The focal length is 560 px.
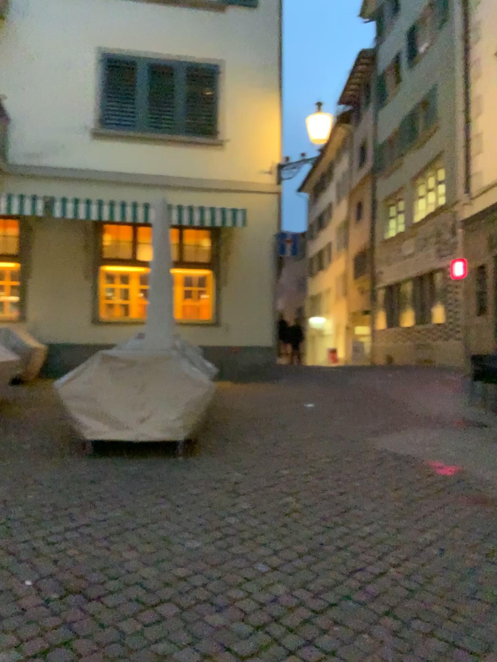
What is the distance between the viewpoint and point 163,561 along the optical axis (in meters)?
2.95

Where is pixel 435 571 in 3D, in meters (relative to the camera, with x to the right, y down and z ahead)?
(1.01, 1.34, 3.00)

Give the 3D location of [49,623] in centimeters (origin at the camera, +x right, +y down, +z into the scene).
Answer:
(-84, 127, 235)

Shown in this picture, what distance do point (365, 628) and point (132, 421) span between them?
2880 mm

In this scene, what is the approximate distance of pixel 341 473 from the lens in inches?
184

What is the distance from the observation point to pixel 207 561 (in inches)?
117

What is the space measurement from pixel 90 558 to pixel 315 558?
3.99 feet

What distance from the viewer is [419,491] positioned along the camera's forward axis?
438cm

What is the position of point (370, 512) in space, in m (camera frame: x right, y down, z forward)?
(0.85, 1.30, 3.84)

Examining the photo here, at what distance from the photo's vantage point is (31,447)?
15.6 ft

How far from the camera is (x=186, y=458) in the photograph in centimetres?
487

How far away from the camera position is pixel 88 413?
15.6ft

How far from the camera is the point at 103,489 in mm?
3977

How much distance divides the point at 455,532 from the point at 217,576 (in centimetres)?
166

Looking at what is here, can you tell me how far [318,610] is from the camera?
2555 millimetres
